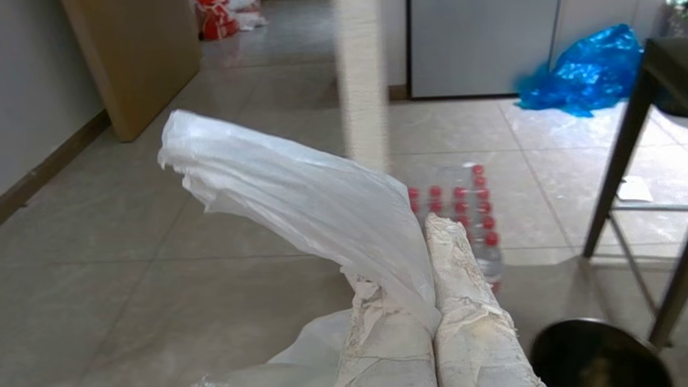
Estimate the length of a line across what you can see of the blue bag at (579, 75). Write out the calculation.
Real span ≈ 31.1 cm
Endpoints: (567, 47), (595, 111)
Apparent span = √((595 − 567)² + (111 − 47)²) = 70 px
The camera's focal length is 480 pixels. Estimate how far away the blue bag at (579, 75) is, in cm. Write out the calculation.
Depth = focal length × real span / apparent span = 480 × 31.1 / 70 = 213.3 cm
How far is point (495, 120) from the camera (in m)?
2.07
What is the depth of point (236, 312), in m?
1.22
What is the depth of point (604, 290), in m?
1.21
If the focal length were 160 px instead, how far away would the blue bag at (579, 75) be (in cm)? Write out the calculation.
Depth = focal length × real span / apparent span = 160 × 31.1 / 70 = 71.1 cm
